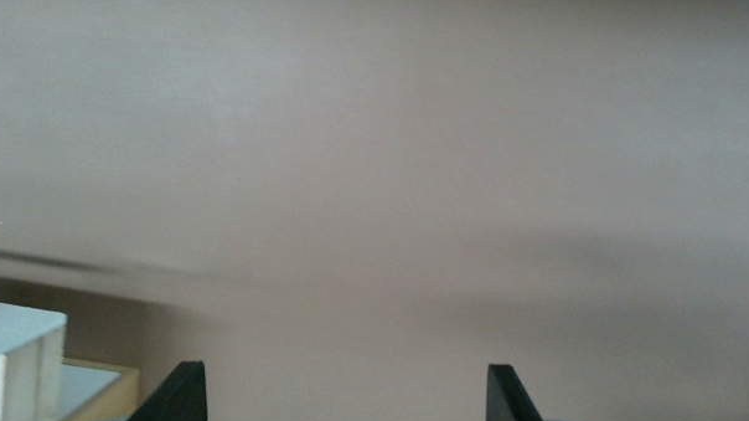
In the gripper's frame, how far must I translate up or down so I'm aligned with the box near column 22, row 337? 7.6 centimetres down.
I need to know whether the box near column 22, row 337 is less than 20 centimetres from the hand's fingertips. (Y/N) N.
